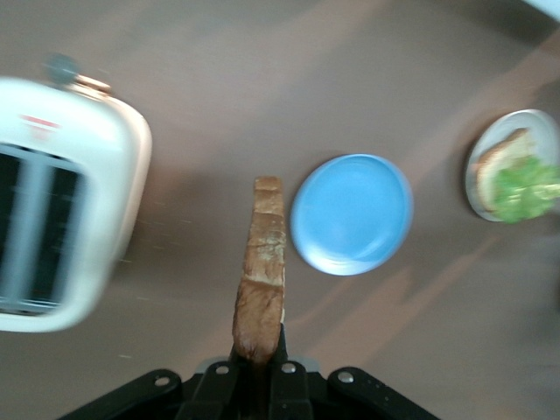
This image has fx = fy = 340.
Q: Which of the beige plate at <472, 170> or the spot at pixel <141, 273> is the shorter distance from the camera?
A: spot at pixel <141, 273>
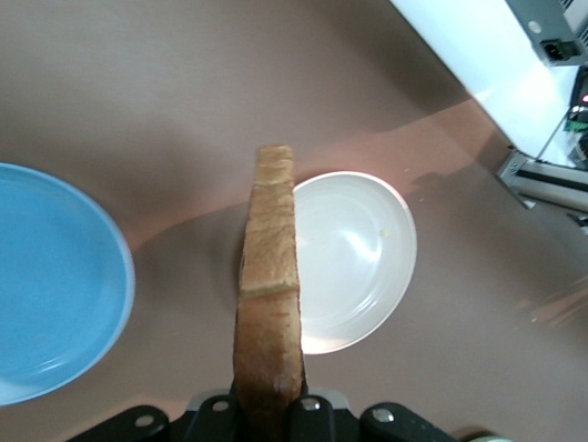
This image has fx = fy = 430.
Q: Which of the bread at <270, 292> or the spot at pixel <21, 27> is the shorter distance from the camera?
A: bread at <270, 292>
